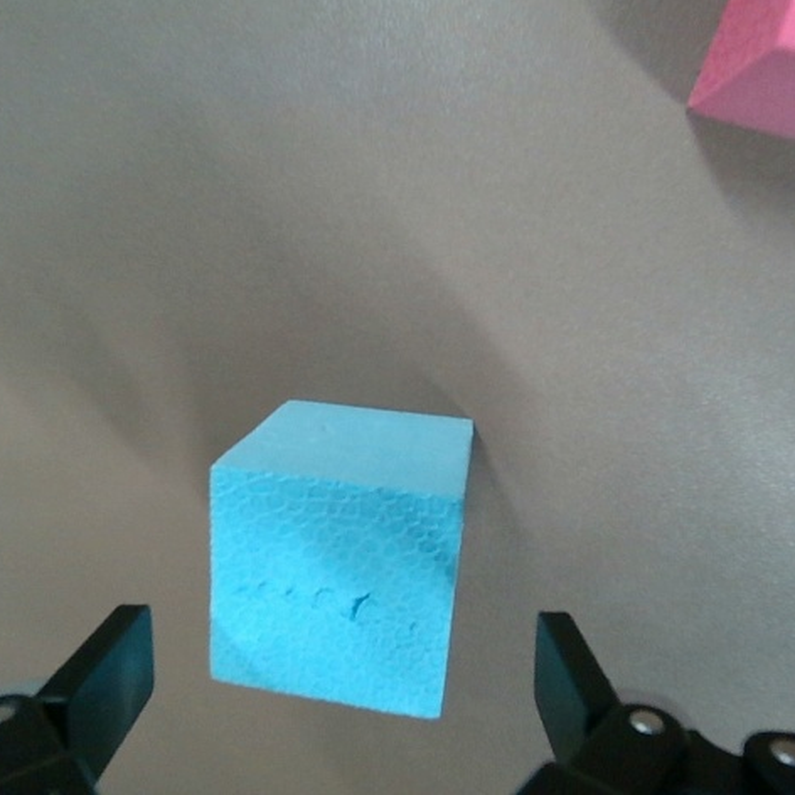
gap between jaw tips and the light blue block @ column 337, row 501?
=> approx. 1.7 inches
